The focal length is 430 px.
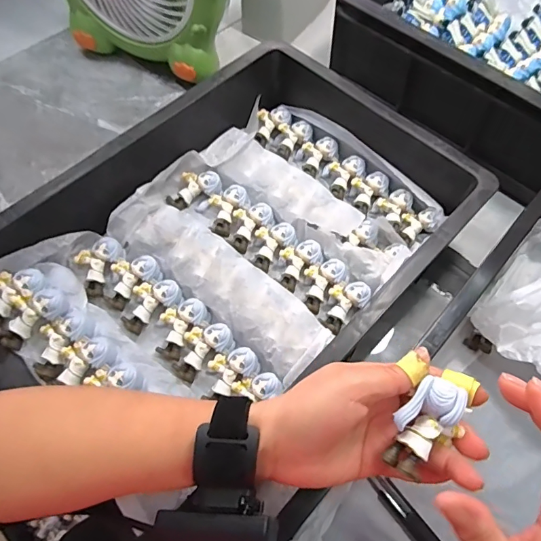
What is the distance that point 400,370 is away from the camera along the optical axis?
246 millimetres

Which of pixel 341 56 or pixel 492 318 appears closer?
pixel 492 318

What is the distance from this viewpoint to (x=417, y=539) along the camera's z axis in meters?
0.331

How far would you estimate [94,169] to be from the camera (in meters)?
0.444

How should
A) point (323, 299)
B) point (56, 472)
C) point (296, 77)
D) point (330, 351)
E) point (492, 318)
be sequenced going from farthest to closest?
point (296, 77)
point (323, 299)
point (492, 318)
point (330, 351)
point (56, 472)

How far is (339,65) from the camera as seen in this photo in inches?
24.45

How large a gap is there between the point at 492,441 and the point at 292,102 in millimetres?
454

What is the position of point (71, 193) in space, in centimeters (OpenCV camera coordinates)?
(-19.1, -7.1, 44.2)

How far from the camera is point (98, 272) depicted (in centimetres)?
46.1

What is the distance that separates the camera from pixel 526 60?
53.7cm

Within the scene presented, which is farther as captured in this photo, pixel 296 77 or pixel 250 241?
pixel 296 77

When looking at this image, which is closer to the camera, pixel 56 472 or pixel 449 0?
pixel 56 472

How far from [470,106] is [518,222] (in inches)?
6.53

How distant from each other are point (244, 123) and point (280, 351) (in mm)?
302

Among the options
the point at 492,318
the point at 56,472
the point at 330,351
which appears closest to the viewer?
the point at 56,472

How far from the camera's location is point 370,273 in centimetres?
43.7

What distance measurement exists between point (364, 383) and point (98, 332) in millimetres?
271

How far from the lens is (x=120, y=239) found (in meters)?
0.475

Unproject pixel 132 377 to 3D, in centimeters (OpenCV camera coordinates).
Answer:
(-11.6, 9.2, 36.6)

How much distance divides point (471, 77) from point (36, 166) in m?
0.534

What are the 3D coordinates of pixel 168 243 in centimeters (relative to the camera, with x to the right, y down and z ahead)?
(-10.6, -2.6, 46.9)

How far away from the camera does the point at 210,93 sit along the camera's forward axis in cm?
48.7

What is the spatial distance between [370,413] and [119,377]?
0.215 meters
